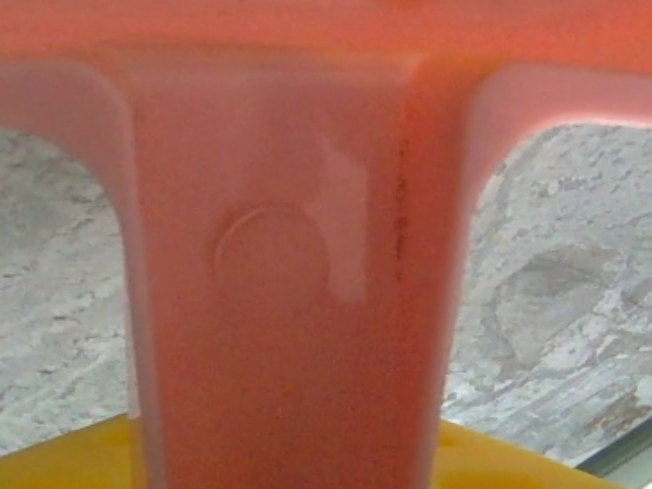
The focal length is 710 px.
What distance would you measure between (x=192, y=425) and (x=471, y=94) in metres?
0.034

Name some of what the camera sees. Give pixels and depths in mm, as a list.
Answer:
- pink dustpan (282, 285): 56 mm

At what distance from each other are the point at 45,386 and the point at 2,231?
38 mm

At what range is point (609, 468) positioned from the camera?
0.801 feet

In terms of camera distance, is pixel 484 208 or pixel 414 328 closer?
pixel 414 328

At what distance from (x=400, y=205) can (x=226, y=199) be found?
1.3 centimetres

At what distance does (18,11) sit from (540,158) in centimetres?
9.5

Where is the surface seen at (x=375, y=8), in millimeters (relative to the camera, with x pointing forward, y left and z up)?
(80, -6, 27)

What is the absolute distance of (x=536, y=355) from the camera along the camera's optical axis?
0.174 meters

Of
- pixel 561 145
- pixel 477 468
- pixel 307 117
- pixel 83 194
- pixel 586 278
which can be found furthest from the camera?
pixel 586 278

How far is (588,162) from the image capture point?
13.8cm

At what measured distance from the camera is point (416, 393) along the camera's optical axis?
58 millimetres

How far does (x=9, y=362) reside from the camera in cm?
12.6

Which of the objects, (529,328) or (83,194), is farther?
(529,328)

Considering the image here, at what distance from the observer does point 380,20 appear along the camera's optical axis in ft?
0.256

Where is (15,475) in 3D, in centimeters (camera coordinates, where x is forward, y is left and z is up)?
(6.8, 3.0, -2.3)

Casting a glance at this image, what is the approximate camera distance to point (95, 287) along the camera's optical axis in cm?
12.1

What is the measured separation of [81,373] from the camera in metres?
0.133
